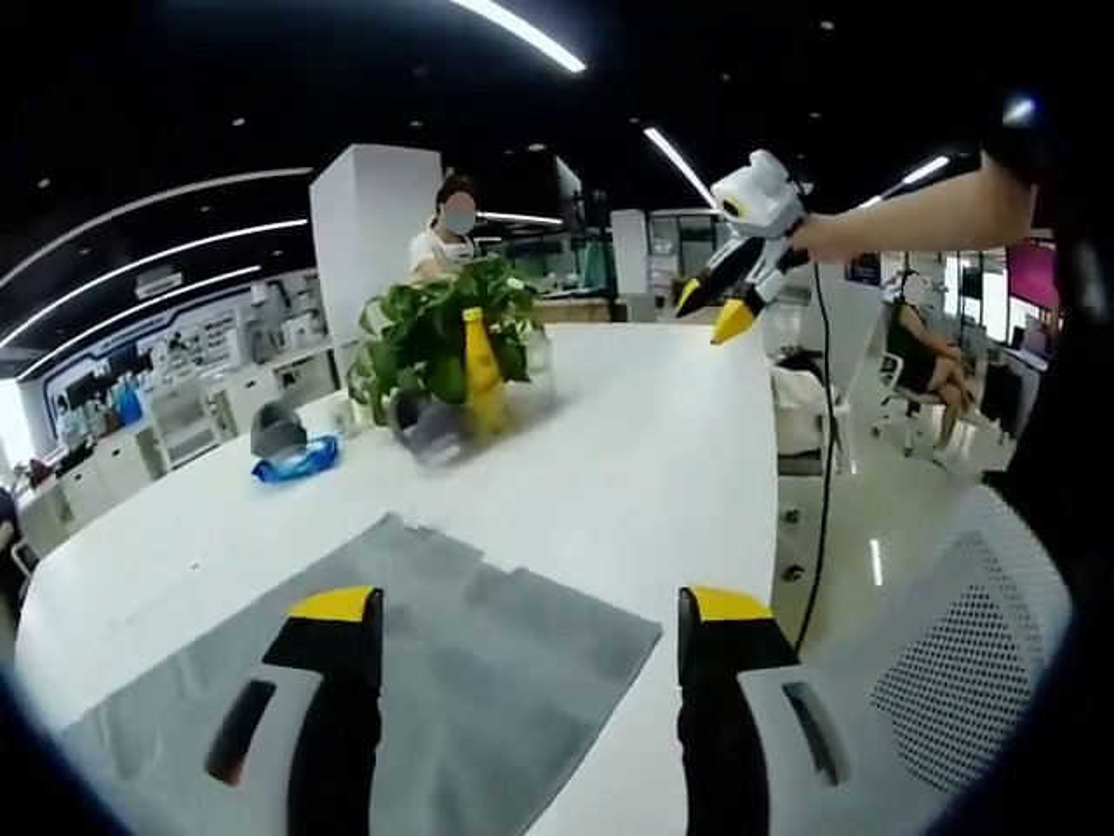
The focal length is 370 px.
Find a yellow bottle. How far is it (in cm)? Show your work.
Pixel: (484, 404)
Endpoints: (481, 308), (487, 433)
Apparent size = sqrt((487 - 481)**2 + (433 - 308)**2) = 125 px
Physical size ~ 20.5 cm
Depth = focal length * physical size / apparent size = 370 * 20.5 / 125 = 60.7 cm
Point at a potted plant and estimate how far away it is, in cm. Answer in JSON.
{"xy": [415, 356], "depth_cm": 58.0}
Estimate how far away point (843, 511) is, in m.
1.300
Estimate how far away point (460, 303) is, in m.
0.567
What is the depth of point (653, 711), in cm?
17.8
